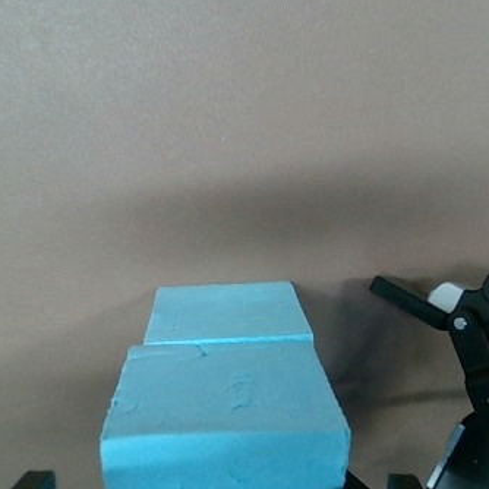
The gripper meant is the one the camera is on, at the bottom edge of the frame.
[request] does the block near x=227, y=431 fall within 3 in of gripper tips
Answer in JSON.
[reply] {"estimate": true}
